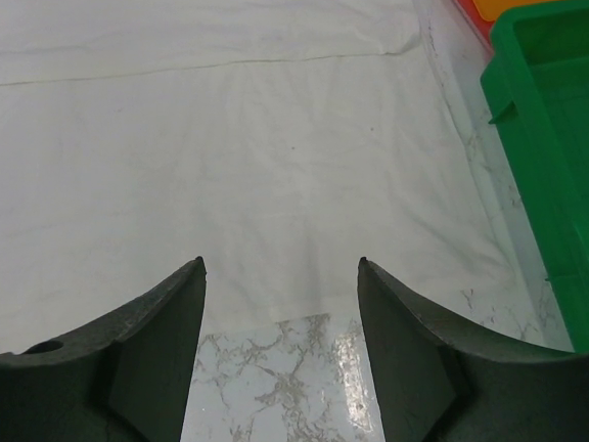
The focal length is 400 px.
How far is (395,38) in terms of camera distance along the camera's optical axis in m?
0.34

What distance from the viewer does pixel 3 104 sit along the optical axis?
1.063 ft

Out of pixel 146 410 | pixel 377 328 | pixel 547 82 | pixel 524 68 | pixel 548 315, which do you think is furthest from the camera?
pixel 547 82

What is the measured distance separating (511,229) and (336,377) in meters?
0.17

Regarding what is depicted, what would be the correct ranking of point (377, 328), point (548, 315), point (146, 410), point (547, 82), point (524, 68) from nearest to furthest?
1. point (146, 410)
2. point (377, 328)
3. point (524, 68)
4. point (548, 315)
5. point (547, 82)

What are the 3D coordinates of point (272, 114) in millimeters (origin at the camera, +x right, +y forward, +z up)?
(-18, 323, 87)

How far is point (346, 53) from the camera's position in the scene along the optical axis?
337 millimetres

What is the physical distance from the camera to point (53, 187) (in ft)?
1.00

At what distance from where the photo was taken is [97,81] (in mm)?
330

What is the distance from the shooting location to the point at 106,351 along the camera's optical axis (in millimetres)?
71

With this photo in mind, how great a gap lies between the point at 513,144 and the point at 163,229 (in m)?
0.27

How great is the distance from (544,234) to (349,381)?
0.17m

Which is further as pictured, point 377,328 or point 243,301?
point 243,301

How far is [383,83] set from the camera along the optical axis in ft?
1.08

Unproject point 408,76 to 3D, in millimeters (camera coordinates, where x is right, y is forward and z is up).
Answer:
(95, 333, 121)

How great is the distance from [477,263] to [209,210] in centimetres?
20.2

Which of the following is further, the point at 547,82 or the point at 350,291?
the point at 547,82

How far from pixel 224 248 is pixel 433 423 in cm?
23.3

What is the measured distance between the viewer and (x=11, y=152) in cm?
31.3

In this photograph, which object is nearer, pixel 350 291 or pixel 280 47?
pixel 350 291

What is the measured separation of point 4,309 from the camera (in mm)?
283

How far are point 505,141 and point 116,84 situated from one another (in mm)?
319

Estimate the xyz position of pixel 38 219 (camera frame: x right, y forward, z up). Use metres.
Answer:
(-0.197, 0.300, 0.001)
